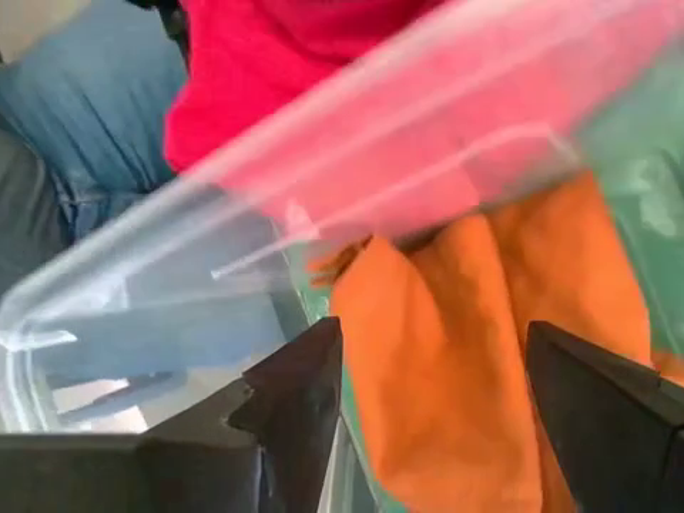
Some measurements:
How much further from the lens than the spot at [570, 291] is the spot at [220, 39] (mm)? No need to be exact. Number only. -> 58
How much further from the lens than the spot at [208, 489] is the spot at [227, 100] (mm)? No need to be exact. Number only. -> 192
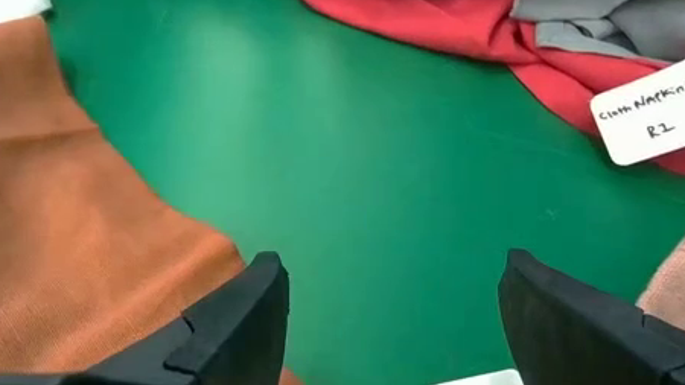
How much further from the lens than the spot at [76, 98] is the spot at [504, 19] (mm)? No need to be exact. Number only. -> 39
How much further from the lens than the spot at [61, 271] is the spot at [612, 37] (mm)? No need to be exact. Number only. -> 85
